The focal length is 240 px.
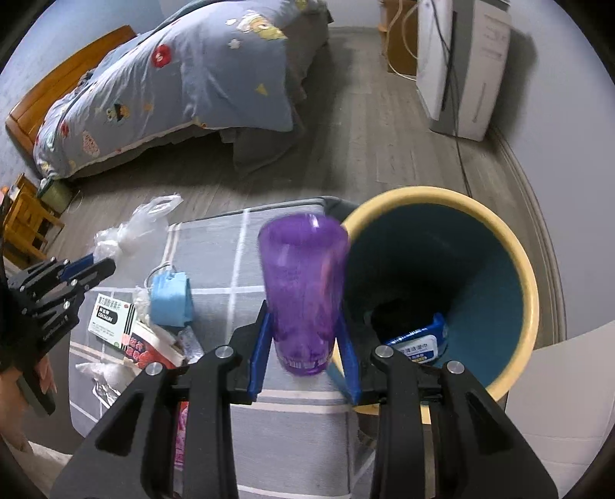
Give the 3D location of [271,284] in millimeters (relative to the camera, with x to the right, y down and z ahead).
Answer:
(-14, 15, 103)

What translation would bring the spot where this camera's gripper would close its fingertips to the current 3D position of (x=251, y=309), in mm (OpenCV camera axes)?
(-61, 29, 127)

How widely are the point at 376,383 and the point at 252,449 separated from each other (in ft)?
0.697

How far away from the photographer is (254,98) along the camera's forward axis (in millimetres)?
462

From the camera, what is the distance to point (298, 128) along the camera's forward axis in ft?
2.131

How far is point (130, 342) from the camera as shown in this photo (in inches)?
9.34

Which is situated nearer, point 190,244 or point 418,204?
point 418,204

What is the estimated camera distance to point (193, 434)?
0.042m

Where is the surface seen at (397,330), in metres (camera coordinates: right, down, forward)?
(0.160, 0.136, 0.369)

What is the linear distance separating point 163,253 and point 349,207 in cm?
30.4

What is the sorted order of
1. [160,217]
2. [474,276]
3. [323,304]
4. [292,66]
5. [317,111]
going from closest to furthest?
[323,304] < [160,217] < [474,276] < [292,66] < [317,111]

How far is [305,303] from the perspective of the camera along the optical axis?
98 millimetres

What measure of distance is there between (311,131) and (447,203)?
0.654 m

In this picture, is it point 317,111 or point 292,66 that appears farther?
point 317,111

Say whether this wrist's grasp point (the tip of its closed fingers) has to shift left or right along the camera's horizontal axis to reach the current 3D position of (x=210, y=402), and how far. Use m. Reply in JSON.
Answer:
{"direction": "left", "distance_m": 0.028}

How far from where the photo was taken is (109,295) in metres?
0.302

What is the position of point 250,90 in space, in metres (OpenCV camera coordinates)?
(-0.125, -0.374, 0.445)

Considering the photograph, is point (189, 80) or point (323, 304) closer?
point (323, 304)

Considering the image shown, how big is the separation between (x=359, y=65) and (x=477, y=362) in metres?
1.564

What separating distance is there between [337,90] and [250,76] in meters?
0.689

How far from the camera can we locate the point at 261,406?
202 mm

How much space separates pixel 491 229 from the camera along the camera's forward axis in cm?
22.4

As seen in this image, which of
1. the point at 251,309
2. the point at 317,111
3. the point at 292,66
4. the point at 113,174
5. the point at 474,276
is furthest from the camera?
the point at 113,174

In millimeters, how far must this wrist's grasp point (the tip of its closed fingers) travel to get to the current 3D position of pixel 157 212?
145

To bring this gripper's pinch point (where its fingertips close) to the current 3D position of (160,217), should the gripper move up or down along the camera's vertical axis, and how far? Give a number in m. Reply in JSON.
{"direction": "up", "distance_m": 0.065}

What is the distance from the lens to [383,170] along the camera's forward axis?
63.1 centimetres

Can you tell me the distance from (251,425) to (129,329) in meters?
0.211
